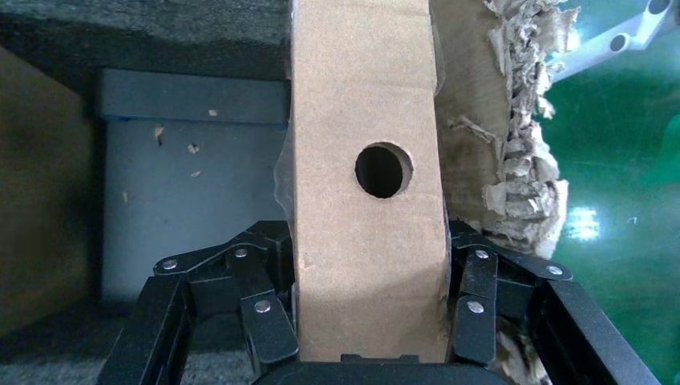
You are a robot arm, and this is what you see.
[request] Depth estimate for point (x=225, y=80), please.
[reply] approximately 318 mm
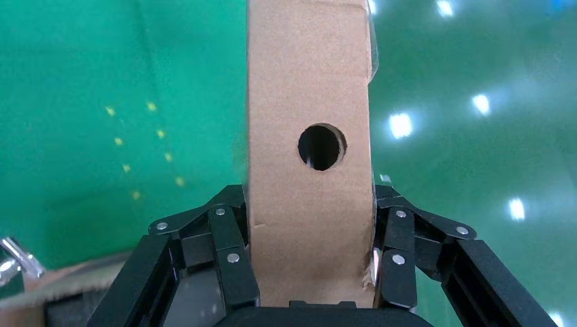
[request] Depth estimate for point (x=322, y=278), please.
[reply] approximately 117 mm
